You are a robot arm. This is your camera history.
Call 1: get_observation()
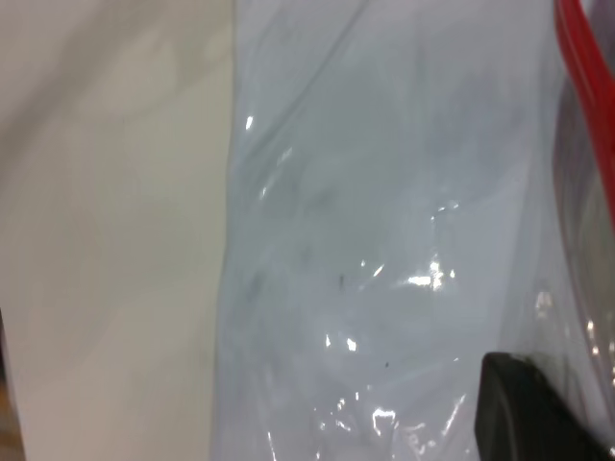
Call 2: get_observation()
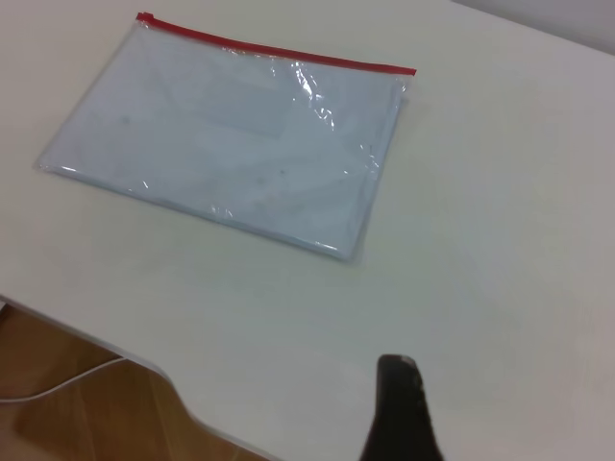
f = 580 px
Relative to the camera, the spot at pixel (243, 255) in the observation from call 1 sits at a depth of twenty-seven centimetres.
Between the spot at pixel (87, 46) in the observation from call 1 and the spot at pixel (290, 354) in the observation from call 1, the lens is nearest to the spot at pixel (290, 354) in the observation from call 1.
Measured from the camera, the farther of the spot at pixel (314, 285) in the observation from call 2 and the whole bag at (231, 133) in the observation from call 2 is the whole bag at (231, 133) in the observation from call 2.
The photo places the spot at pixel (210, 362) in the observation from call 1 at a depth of twenty-six centimetres.
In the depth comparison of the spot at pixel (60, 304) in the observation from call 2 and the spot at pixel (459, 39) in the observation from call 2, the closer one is the spot at pixel (60, 304) in the observation from call 2.
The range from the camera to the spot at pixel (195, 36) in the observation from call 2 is sixty-seven centimetres.
